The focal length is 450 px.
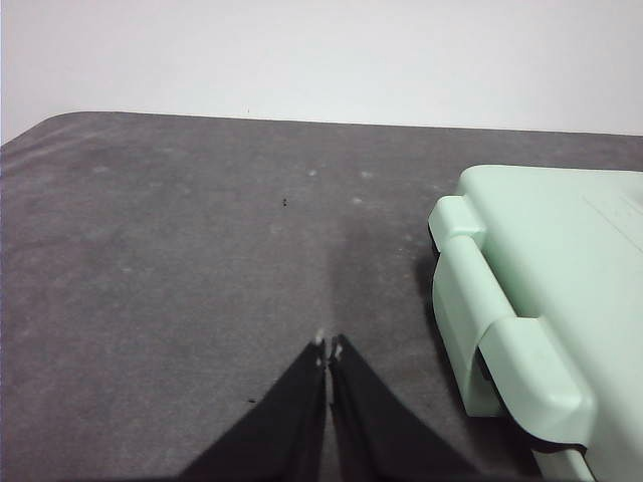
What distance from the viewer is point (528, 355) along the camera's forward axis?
0.189 meters

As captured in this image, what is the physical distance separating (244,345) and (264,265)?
0.293 ft

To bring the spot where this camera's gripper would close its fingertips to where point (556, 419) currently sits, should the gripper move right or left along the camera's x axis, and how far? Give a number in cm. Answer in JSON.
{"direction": "right", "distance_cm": 8.5}

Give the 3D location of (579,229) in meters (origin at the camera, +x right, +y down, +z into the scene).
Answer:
(0.144, -0.007, 0.263)

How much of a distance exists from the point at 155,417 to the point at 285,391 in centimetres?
18.5

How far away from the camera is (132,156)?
21.24 inches

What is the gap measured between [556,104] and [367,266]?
510mm

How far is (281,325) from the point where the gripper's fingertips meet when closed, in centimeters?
18.8

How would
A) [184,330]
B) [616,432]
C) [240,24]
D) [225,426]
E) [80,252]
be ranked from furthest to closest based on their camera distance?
[240,24], [80,252], [184,330], [225,426], [616,432]

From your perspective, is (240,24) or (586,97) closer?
(240,24)

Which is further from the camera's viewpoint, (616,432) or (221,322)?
(221,322)

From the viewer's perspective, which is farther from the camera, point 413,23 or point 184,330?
point 413,23

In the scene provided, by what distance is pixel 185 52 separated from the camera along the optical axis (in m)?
0.639

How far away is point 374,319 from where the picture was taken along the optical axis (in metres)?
0.317

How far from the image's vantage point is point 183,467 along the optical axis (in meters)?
0.220

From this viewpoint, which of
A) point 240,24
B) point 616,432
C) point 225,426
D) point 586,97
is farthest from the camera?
point 586,97

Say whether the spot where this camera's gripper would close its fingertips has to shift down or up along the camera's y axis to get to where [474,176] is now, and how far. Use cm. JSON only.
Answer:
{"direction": "up", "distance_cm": 7.6}

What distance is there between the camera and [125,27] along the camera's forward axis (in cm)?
61.9

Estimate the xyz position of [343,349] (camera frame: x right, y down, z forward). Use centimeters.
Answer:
(0.3, 2.6, 11.0)

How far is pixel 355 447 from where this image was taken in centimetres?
8.3

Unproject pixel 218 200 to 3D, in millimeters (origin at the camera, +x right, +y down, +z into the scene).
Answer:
(-111, -41, 457)

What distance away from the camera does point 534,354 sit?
0.189 metres

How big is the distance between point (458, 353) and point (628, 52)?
2.117 ft

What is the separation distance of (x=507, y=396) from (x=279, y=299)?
179 millimetres

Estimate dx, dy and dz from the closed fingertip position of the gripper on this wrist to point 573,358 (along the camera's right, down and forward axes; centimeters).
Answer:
(9.7, 1.8, 6.2)

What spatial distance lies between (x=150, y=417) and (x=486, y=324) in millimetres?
179

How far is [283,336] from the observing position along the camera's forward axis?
298 millimetres
